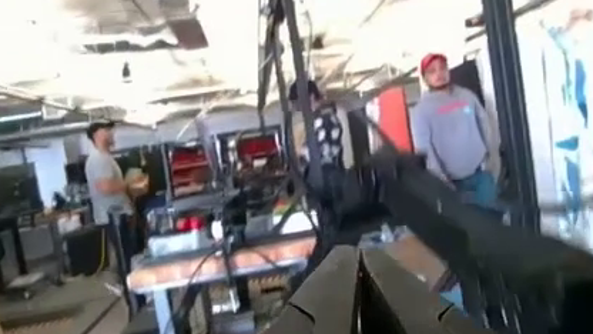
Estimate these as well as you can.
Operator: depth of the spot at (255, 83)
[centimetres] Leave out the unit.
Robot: 549.6
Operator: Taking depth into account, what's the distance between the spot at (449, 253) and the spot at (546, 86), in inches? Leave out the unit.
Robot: 133.3
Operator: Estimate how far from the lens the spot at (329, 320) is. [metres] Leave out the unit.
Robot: 0.068
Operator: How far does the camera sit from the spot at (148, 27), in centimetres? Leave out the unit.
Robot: 498.3
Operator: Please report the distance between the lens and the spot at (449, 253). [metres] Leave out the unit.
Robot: 0.308
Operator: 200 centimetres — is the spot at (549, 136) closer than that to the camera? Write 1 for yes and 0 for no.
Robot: 0
